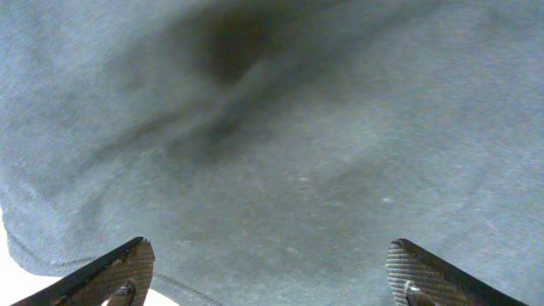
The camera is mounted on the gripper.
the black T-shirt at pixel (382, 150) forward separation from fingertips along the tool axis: 5cm
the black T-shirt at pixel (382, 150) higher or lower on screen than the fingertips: higher
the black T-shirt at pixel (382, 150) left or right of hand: right
